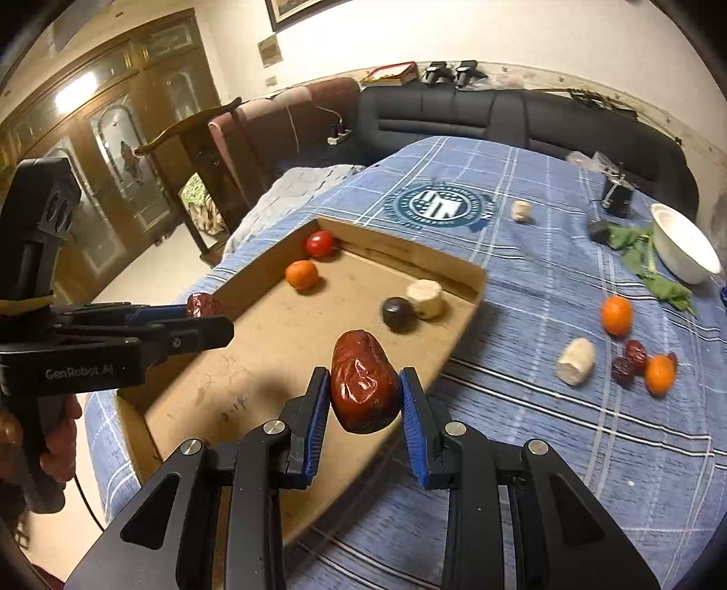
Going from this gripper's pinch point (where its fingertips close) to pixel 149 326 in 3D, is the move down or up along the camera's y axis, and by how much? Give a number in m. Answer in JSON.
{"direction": "up", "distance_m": 0.025}

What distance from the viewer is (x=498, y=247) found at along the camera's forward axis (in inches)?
10.72

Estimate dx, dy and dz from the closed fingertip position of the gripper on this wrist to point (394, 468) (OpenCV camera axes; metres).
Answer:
(0.020, 0.068, 0.024)

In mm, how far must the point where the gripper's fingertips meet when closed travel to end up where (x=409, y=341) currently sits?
92

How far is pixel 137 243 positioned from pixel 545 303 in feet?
10.965

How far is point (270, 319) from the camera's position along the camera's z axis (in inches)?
9.98

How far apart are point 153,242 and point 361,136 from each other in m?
2.512

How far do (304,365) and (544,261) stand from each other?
258 mm

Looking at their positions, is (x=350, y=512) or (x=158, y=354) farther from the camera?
(x=350, y=512)

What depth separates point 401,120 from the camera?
1.202 metres

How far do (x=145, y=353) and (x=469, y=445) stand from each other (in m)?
0.126

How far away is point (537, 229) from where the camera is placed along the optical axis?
0.284m

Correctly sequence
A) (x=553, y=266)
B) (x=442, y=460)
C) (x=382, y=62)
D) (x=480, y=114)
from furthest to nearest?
(x=382, y=62)
(x=480, y=114)
(x=553, y=266)
(x=442, y=460)

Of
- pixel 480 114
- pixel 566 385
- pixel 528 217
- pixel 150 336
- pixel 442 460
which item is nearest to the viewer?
pixel 442 460

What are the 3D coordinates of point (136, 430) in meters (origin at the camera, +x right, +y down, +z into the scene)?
(-0.197, 0.112, 0.166)

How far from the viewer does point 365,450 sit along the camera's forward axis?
16.2 centimetres

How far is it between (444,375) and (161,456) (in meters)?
0.244

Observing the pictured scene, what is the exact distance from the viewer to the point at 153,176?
217.0 cm

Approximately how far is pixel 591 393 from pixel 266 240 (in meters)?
0.388

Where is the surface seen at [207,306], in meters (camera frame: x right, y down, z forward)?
(-0.100, 0.003, 0.163)

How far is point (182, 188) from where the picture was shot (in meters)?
2.018

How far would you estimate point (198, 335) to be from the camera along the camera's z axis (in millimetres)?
137

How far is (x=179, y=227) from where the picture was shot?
8.090ft

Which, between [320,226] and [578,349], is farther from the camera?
[320,226]

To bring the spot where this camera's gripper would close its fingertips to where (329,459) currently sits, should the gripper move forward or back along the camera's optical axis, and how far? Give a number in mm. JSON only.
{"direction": "forward", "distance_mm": 31}

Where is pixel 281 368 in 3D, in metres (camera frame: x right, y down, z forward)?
(-0.064, 0.053, 0.213)
